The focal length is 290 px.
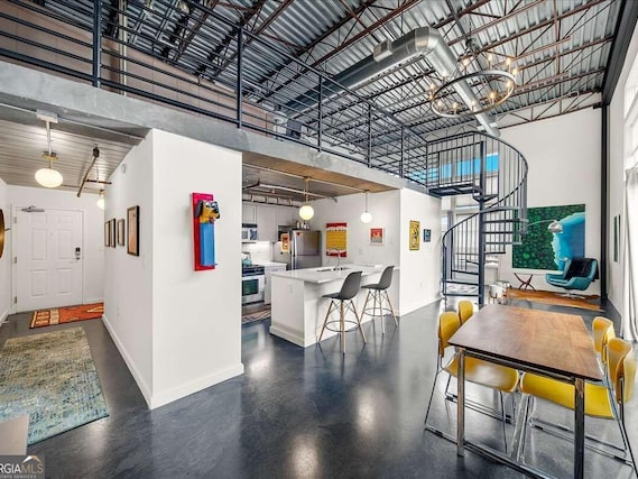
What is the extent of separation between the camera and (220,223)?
3.07 meters

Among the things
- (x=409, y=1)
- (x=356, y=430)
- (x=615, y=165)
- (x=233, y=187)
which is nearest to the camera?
(x=356, y=430)

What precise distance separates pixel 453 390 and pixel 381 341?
1433mm

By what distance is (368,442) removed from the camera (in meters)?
2.11

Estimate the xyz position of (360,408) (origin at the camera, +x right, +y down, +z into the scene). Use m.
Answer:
(0.37, 1.50, 2.52)

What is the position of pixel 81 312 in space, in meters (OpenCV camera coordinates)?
(-4.69, 1.45, 5.91)

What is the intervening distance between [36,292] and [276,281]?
5.31m

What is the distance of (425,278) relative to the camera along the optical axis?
6.24 meters

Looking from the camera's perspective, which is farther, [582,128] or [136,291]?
[582,128]

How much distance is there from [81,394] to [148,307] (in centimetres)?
111

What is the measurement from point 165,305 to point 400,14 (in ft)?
16.3

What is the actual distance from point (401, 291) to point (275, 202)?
159 inches

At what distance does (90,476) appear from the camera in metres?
1.90

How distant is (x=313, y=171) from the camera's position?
4.13m

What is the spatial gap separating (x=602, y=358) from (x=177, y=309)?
3.57 m

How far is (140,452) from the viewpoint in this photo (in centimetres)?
210

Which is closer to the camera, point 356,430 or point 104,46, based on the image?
point 356,430

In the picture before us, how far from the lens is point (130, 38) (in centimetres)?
486

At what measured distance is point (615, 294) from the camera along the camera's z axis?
576 centimetres

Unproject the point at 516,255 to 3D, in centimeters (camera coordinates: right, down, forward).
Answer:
(566, 45, 795)

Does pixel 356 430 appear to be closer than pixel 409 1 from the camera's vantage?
Yes

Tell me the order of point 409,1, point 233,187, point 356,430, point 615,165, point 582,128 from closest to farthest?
point 356,430 < point 233,187 < point 409,1 < point 615,165 < point 582,128

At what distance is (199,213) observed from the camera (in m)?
2.82
